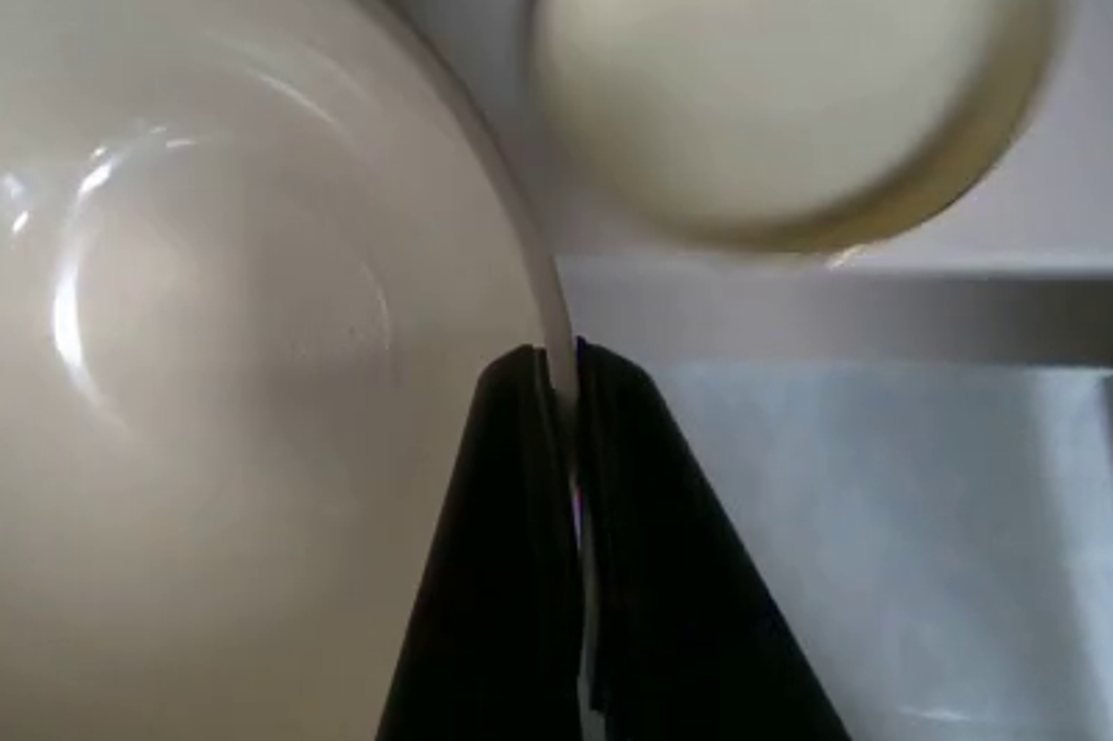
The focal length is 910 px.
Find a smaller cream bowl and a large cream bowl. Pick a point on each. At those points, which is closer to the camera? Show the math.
Smaller cream bowl: at (792, 67), depth ≈ 29.3 cm
Large cream bowl: at (68, 376), depth ≈ 18.8 cm
Comparison: 18.8 < 29.3
Closer to the camera: large cream bowl
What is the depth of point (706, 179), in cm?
30.0
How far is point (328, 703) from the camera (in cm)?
16.4
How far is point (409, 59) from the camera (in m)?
0.12
